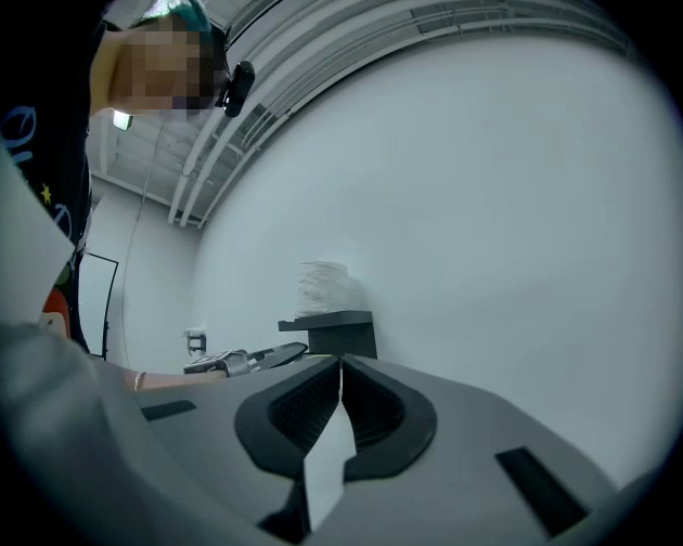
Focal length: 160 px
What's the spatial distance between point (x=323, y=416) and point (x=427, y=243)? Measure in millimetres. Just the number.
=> 293
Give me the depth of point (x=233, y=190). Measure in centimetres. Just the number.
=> 137.6
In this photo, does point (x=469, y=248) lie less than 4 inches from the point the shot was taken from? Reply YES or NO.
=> NO
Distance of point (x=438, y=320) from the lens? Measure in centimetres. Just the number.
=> 23.5
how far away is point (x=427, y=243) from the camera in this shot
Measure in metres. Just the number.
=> 0.275
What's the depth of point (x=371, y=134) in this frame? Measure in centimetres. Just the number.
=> 44.1
